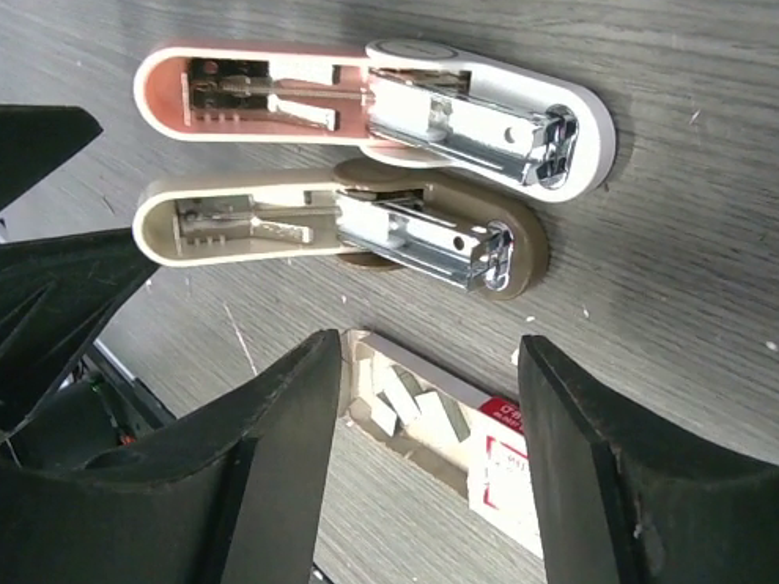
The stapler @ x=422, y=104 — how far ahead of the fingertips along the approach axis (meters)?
Roughly 0.05 m ahead of the tips.

